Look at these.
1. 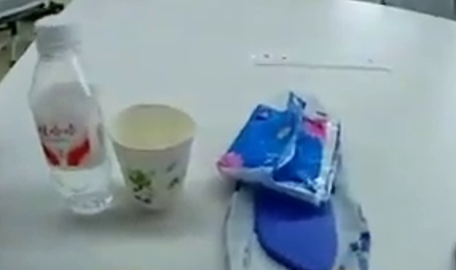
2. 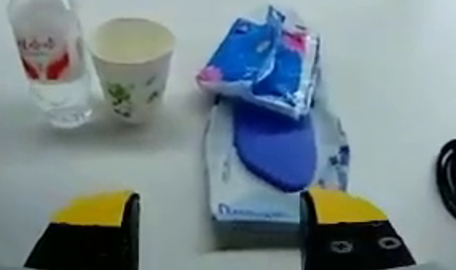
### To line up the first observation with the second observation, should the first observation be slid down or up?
up

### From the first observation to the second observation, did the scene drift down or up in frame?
up

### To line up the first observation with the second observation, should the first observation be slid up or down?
up

